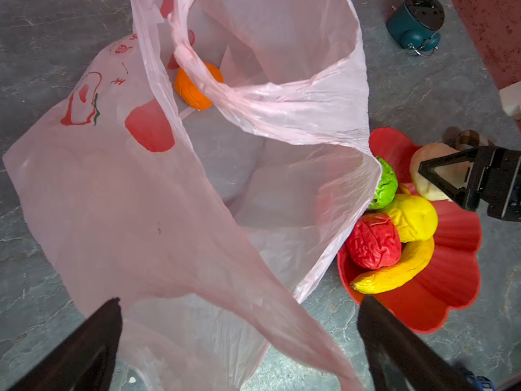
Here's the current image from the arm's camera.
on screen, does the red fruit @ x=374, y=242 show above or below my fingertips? The red fruit @ x=374, y=242 appears above the fingertips in the 2D image.
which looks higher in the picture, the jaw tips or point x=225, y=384 The jaw tips are higher in the picture.
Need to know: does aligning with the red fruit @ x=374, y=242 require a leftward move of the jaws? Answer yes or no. no
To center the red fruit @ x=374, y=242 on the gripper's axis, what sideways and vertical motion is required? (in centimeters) It's 17.1 cm right and 13.4 cm down.
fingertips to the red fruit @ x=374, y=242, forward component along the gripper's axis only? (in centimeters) The red fruit @ x=374, y=242 is 18.2 cm ahead.
